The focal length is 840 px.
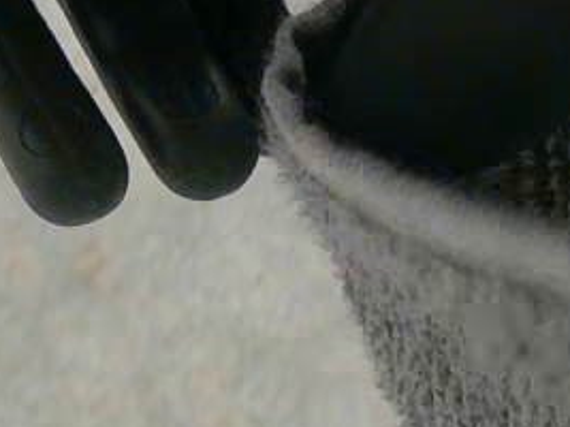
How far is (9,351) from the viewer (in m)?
0.708

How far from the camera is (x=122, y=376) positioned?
71.6 cm

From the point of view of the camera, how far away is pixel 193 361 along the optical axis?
0.724 m

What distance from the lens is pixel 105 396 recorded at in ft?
2.340

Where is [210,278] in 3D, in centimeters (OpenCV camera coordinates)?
(-6.5, 5.7, 73.3)

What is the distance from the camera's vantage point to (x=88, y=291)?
2.361 ft

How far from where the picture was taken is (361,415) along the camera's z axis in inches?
29.02

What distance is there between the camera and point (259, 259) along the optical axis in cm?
73.9

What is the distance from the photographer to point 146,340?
0.722m

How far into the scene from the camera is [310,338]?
73.8 cm
